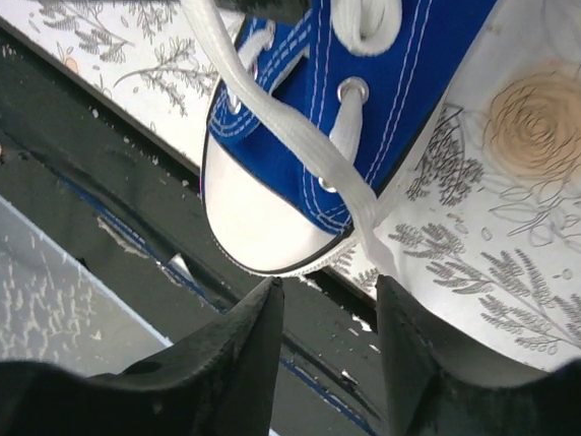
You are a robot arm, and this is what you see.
Input: Estimate how far from the lens the spot at pixel <93, 171> is. (in inches)
Output: approx. 11.6 in
Input: camera to the spot at pixel <130, 261> distance pls
(in inches)
Output: approx. 11.8 in
Input: Is the spot at pixel <380, 308> set back farther from the camera than the spot at pixel <263, 240>? (Y/N)
Output: N
Input: What's the distance between the spot at pixel <380, 308> and the spot at pixel <403, 140>, in inches?
Output: approx. 2.1 in
